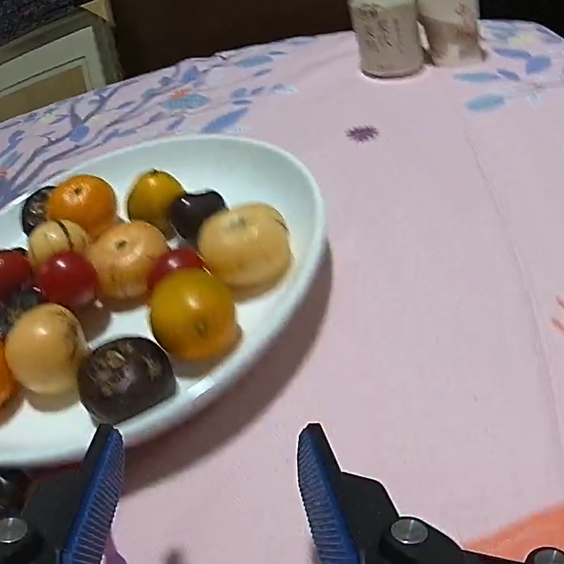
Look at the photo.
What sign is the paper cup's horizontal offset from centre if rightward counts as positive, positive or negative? Positive
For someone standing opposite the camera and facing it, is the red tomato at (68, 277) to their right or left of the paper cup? Right
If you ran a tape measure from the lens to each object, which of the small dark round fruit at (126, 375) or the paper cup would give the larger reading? The paper cup
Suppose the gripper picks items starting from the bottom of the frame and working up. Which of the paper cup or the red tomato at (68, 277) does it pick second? The paper cup
